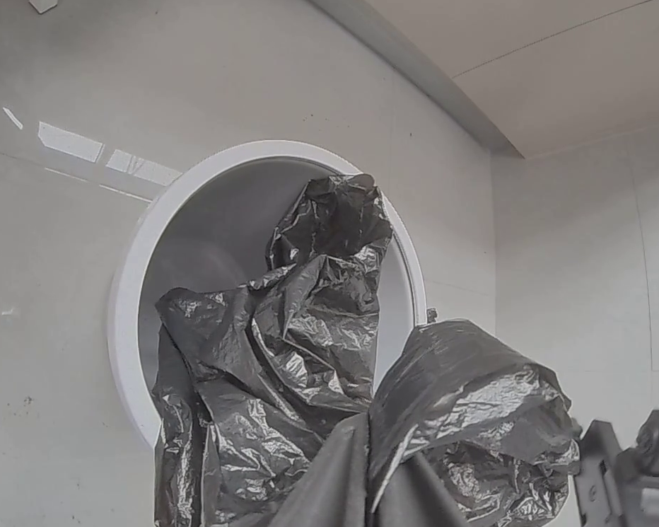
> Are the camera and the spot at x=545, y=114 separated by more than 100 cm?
no
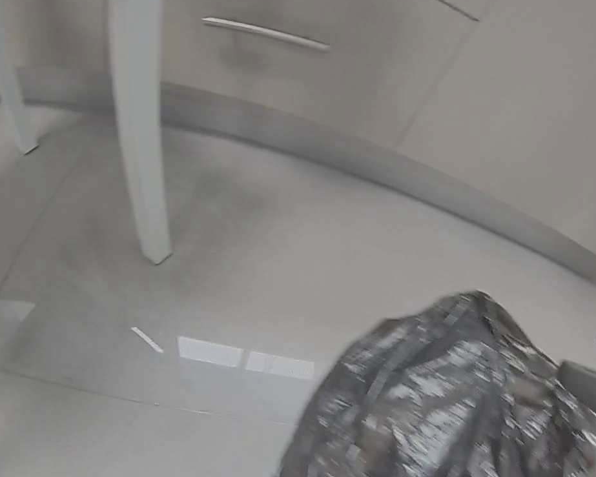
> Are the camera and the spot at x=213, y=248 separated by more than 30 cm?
yes
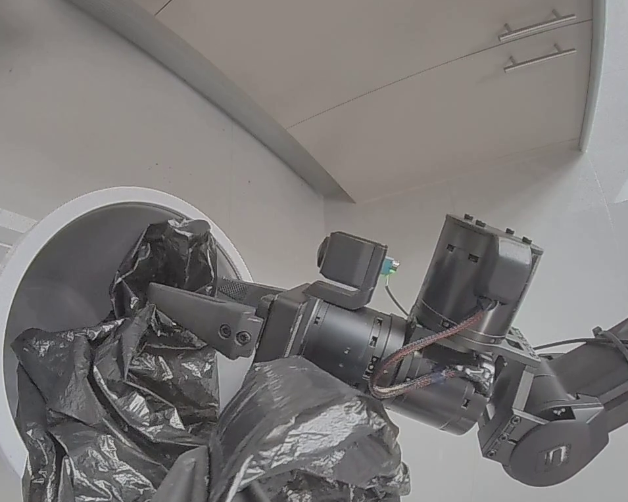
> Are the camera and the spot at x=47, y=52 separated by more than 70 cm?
no
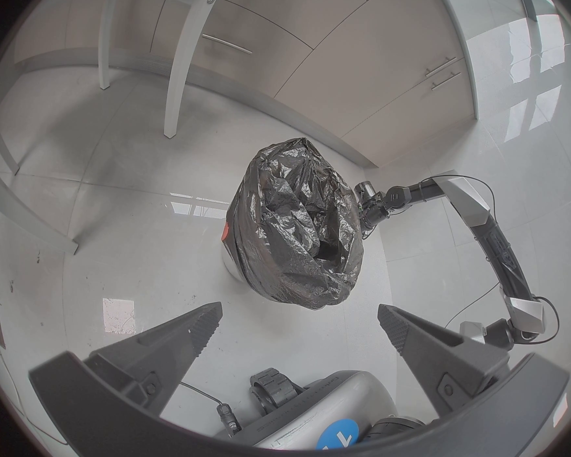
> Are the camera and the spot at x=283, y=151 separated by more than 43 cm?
no
